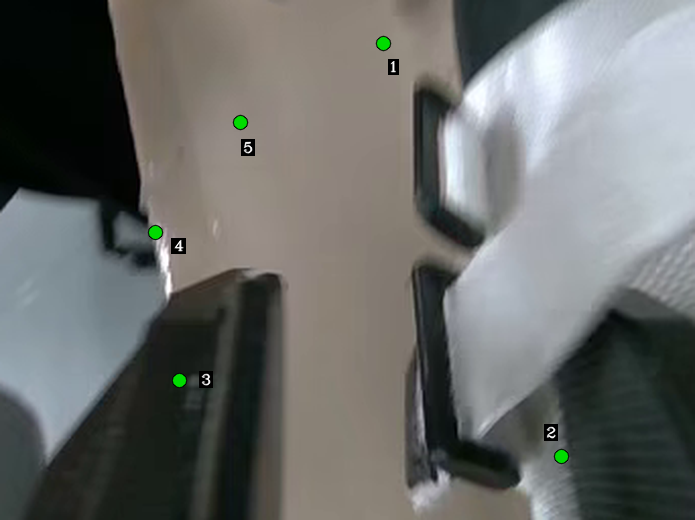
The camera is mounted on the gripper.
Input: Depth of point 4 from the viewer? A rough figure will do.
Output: 27 cm
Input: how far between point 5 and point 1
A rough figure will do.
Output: 6 cm
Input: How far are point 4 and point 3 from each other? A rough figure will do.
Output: 21 cm
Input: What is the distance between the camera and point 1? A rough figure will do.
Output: 21 cm
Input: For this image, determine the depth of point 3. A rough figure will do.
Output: 7 cm
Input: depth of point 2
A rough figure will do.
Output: 9 cm
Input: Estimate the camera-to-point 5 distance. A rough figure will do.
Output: 25 cm
